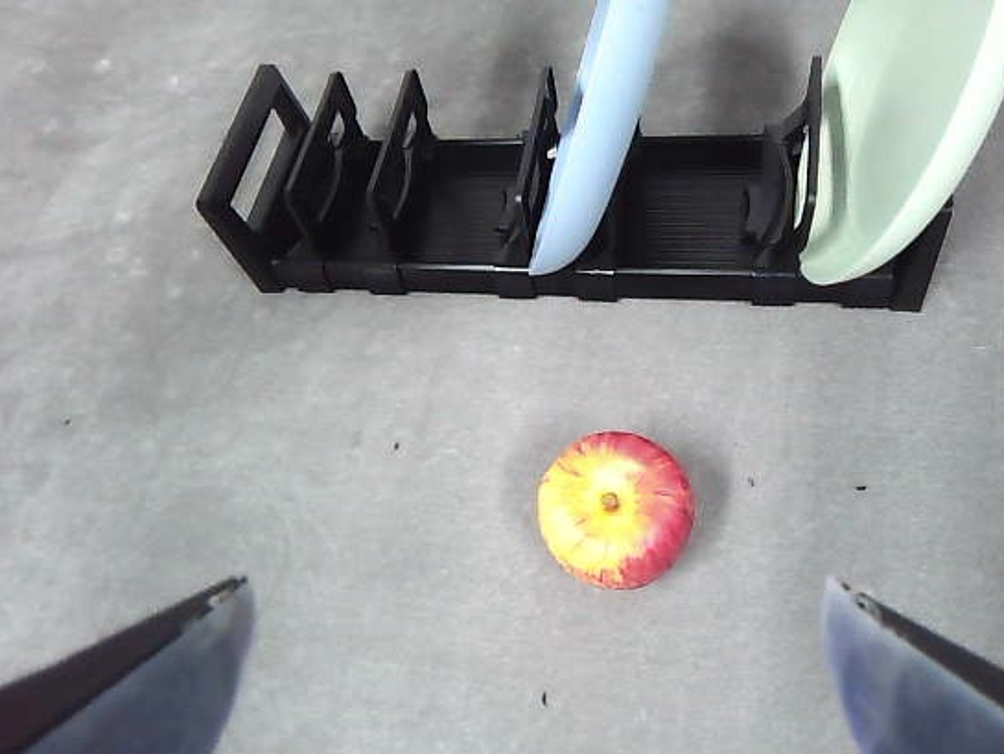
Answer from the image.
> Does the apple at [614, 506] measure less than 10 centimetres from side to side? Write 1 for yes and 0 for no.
1
